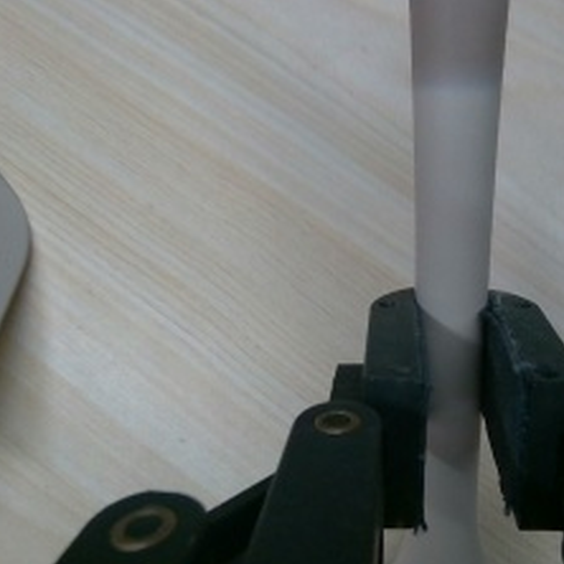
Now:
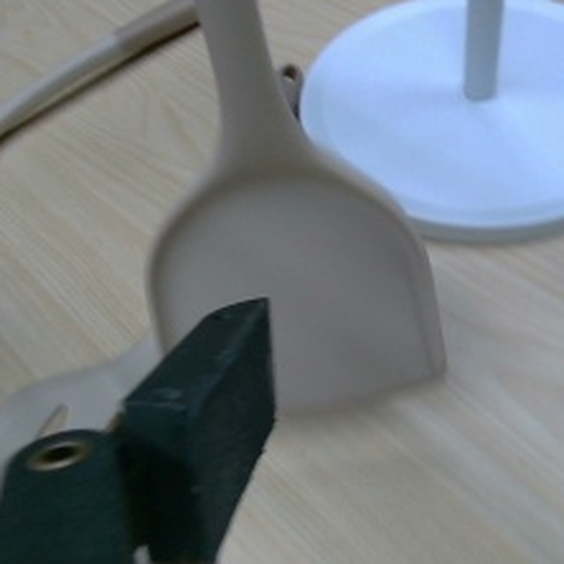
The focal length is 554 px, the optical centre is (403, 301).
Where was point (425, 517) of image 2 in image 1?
[315, 271]
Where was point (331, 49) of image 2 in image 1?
out of view
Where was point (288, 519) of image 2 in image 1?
[138, 293]
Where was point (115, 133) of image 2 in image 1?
out of view
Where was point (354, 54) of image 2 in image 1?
out of view
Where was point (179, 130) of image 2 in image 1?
out of view
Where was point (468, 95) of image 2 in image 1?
out of view
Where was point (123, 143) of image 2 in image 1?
out of view
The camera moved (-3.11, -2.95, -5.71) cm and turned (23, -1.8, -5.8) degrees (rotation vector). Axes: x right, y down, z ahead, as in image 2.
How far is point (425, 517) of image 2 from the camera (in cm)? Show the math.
In image 1: (315, 271)
Lens distortion: small
Corrected for the turn = (315, 271) rotated by (-23, 1.8, 5.8) degrees = (320, 492)
Disparity in x = 320 - 425 = -105 px
Pixels from centre = 320 - 403 = -83 px
Depth = (focal length * move right - pixels from centre * move ahead) / disparity = (554 * (-3.11) - (-83) * (-5.71)) / (-105) = (-1722.94 - 473.93) / (-105) = -2196.87 / (-105) = 20.9 cm
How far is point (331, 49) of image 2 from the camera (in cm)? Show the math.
In image 1: out of view, so can't triangulate
Estimated depth: about 34.9 cm
